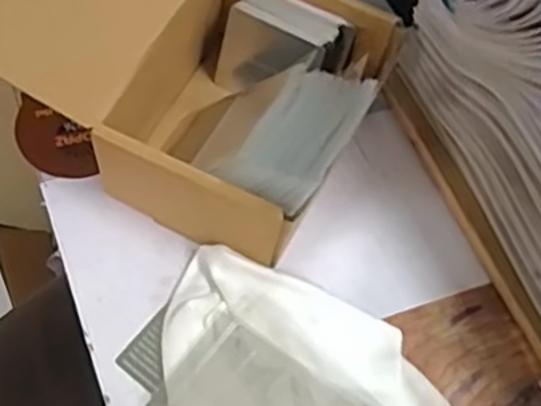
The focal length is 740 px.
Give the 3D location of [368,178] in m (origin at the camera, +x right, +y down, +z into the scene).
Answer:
(0.049, -0.012, 0.403)

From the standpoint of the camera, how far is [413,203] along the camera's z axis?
0.40 metres

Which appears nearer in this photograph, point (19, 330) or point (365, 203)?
point (365, 203)

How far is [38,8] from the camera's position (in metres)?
0.36

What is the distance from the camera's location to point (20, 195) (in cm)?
100.7

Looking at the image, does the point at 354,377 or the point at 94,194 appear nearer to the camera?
the point at 354,377

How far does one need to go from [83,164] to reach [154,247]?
0.06 meters

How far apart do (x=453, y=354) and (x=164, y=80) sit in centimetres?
19.3

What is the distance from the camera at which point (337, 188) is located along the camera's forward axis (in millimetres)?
398

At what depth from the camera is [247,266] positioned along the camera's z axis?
35.2 centimetres

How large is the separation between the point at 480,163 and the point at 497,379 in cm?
9.9

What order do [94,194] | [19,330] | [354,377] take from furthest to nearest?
[19,330] → [94,194] → [354,377]

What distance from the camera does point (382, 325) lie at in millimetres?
355

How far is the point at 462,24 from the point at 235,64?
0.13 m

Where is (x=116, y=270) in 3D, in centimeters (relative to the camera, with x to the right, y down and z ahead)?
(-7.5, 3.3, 35.7)

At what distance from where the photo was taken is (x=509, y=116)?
1.108ft

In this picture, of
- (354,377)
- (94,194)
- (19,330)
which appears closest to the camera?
(354,377)

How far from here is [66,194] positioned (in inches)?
14.79

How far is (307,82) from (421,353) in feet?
0.45

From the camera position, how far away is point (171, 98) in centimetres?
40.3

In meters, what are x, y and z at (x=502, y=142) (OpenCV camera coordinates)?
(0.099, -0.026, 0.351)

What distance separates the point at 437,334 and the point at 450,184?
0.242ft
